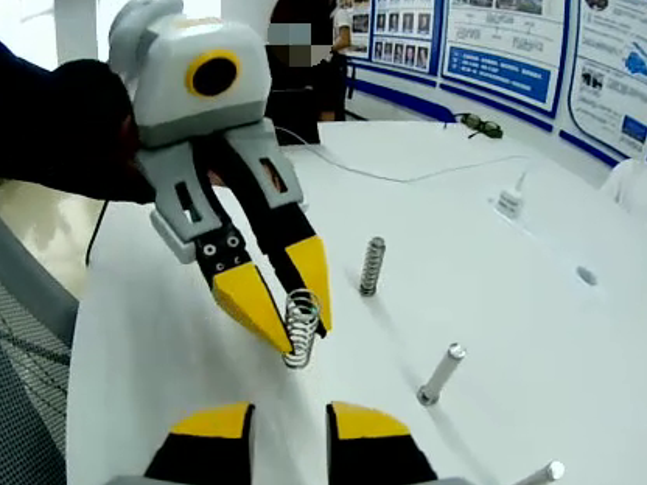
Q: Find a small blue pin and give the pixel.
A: can't see any small blue pin
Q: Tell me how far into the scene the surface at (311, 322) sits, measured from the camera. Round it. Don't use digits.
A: fourteen centimetres
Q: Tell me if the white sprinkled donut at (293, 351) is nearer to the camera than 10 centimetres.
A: not visible
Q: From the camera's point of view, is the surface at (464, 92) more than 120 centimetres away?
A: yep
